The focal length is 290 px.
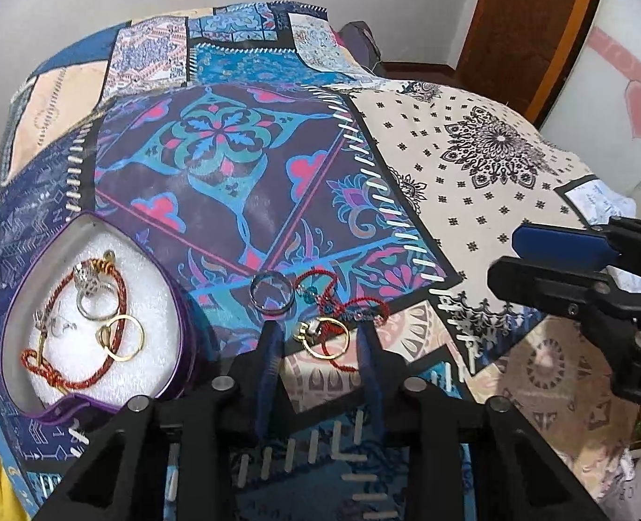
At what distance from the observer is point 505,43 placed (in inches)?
44.32

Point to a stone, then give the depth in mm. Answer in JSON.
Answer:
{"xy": [85, 274], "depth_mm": 98}

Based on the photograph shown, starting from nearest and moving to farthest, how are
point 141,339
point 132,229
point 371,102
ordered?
point 141,339, point 132,229, point 371,102

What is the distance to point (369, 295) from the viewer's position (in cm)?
14.4

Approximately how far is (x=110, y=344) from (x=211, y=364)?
0.150 feet

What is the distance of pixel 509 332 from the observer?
0.130 meters

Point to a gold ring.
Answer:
[325,339]

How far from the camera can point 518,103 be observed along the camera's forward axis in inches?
49.53

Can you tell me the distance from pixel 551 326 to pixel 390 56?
1957 millimetres

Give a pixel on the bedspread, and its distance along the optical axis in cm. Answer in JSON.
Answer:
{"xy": [235, 190], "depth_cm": 15.8}

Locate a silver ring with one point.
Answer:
(273,294)

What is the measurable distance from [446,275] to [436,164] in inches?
3.87

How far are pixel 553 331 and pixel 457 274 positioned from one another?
7.2 centimetres

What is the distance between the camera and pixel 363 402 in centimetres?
11.1

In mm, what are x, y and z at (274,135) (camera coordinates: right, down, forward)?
(-30, -82, 174)

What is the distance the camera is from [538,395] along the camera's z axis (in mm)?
110

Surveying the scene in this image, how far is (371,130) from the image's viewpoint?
0.201 m

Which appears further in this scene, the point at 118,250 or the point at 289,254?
the point at 289,254

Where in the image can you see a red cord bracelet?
(334, 306)

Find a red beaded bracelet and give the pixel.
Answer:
(81, 368)

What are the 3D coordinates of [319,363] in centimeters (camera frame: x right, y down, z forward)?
(-0.1, 4.5, 12.1)

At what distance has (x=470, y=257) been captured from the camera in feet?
0.529
